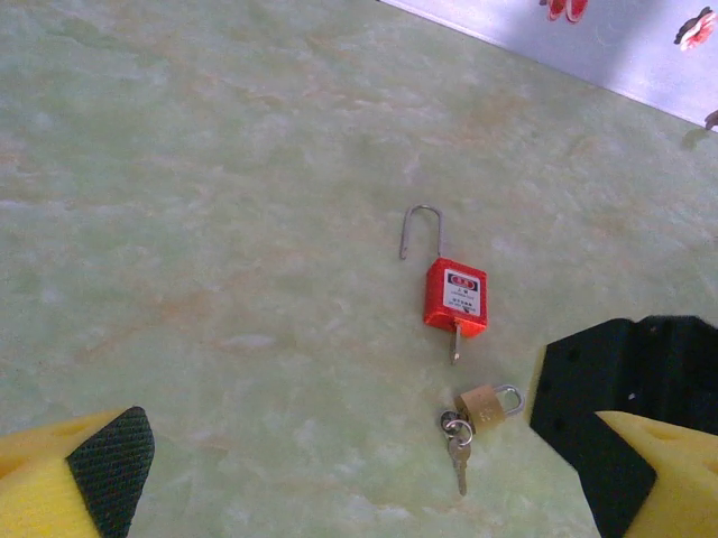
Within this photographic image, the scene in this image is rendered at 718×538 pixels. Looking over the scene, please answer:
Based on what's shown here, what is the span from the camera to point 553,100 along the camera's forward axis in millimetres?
510

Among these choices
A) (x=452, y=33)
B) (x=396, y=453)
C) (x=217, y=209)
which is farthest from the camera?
(x=452, y=33)

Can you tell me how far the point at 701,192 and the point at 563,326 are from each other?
0.323 m

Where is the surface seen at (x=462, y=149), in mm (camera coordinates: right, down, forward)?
(97, -111, 412)

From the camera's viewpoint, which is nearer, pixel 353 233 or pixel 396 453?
pixel 396 453

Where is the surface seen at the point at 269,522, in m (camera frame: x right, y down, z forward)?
(-0.044, 0.126, 0.216)

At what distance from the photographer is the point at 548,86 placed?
1.711 ft

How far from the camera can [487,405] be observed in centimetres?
27.4

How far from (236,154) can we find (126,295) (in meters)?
0.133

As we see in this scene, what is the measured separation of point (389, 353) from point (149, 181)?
0.196m

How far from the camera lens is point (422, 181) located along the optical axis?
37.3 cm

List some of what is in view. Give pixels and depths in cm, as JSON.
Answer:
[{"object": "red padlock", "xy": [454, 294], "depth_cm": 29.7}]

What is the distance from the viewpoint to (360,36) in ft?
1.492

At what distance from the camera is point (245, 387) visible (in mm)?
246

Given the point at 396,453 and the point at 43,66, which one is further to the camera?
the point at 43,66

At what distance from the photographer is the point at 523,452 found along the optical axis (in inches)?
10.87

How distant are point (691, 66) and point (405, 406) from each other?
1.864 feet

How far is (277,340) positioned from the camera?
26.5 cm
